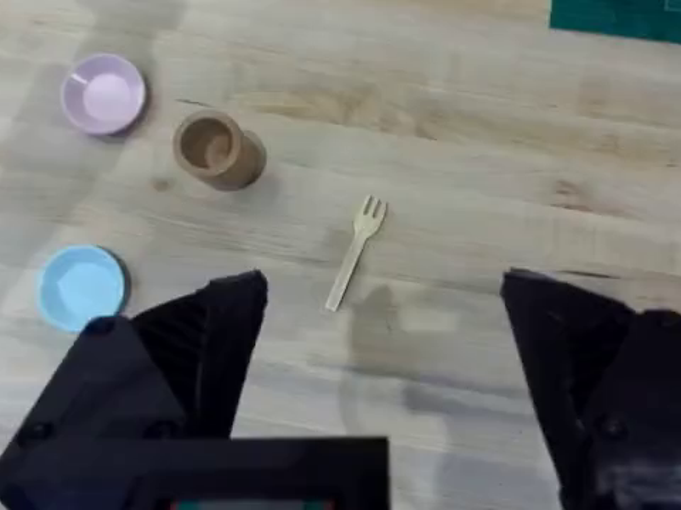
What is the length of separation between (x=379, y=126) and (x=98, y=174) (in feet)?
0.886

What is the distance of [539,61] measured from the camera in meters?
0.482

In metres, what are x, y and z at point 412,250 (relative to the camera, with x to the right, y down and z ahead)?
(0.067, -0.005, 0.477)

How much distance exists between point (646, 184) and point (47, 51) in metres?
0.588

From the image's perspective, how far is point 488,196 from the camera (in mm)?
475

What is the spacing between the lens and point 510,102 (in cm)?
48.1

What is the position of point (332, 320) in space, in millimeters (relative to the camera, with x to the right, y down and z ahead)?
(-7, 60, 478)

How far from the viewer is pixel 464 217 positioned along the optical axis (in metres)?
0.475

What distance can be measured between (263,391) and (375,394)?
101 mm

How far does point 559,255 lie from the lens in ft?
1.523

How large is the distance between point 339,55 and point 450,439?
1.226 ft

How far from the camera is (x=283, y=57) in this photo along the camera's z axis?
1.655ft

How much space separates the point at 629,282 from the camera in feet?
1.498

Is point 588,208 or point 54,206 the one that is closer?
point 588,208

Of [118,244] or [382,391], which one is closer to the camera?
[382,391]

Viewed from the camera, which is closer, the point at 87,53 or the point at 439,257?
the point at 439,257

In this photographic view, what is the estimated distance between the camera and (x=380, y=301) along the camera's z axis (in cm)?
47.5

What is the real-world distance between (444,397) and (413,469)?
0.069m

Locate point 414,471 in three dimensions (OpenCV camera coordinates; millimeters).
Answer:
(66, 192, 459)

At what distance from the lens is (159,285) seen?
1.624 feet

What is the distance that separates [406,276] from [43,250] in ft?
1.116
